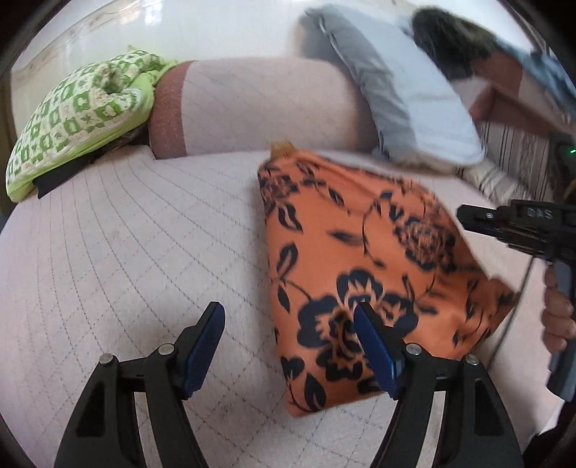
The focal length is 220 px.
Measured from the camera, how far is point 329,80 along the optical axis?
46.0 cm

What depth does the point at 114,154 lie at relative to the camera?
1.278ft

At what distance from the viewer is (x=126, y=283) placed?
0.631 ft

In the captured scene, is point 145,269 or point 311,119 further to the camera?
point 311,119

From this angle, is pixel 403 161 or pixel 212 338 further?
pixel 403 161

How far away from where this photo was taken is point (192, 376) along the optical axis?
0.07 meters

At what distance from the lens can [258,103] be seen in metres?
0.46

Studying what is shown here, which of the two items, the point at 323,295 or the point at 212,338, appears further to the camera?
the point at 323,295

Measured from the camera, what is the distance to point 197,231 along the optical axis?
25.6cm

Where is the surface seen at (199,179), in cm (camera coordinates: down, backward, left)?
(-11.1, -33.6, 14.3)

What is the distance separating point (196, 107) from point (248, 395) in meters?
0.55

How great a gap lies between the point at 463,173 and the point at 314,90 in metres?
0.48

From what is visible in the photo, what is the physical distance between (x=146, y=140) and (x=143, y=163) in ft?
0.53

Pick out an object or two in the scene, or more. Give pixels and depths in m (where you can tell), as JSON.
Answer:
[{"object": "green patterned cushion", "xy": [79, 115]}, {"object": "grey-blue pillow", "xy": [407, 97], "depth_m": 0.373}, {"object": "orange flowered garment", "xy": [364, 274]}, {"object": "long pale bolster", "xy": [259, 108], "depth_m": 0.464}]

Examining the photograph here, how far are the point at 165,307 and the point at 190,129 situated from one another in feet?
1.42

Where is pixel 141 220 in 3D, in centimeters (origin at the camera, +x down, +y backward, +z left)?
(-3.6, -26.1, 20.3)

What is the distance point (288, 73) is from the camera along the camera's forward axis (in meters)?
0.45

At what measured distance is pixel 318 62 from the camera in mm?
456
